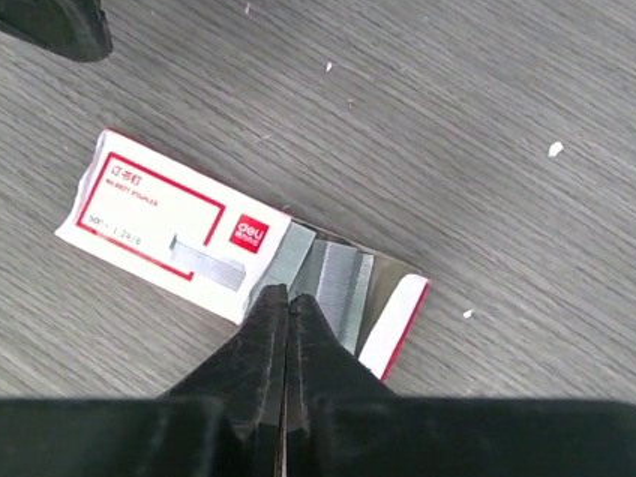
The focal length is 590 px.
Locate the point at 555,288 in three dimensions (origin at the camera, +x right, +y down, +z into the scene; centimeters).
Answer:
(7.8, 1.7, 19.6)

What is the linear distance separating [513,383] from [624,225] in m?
0.06

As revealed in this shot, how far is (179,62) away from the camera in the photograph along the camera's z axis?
0.653 ft

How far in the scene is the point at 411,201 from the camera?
0.647 feet

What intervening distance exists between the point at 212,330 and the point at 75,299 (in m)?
0.05

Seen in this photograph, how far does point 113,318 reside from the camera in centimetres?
19.7

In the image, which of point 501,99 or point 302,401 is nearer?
point 302,401

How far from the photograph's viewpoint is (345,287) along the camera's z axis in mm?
193

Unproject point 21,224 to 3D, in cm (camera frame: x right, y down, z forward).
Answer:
(-10.2, -0.5, 19.8)

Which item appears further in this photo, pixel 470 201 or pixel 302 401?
pixel 470 201

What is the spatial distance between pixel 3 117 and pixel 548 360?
20.2cm

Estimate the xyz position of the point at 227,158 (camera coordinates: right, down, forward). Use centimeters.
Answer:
(-3.1, -2.7, 19.8)

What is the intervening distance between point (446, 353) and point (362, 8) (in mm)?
119

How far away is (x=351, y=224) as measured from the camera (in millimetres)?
197

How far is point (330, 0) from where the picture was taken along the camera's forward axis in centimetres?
19.9

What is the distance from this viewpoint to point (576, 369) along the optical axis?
0.640 feet

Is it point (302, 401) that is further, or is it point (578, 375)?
point (578, 375)

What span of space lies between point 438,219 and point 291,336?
10.0 centimetres

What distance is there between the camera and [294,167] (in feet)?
0.65

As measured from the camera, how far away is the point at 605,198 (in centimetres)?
19.7

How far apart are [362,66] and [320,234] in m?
0.06
